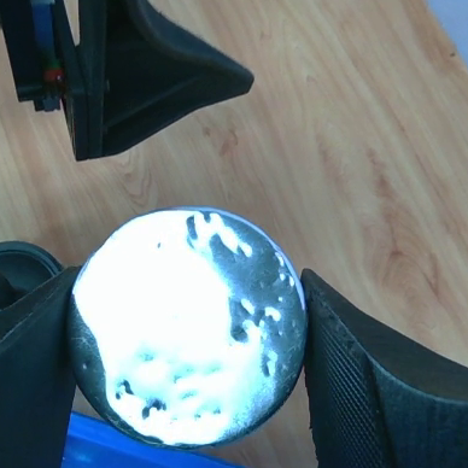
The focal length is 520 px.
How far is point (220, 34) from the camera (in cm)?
46.1
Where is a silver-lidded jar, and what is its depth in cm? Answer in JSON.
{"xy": [185, 320], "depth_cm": 11.9}
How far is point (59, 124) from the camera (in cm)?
41.6
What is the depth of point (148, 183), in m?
0.41
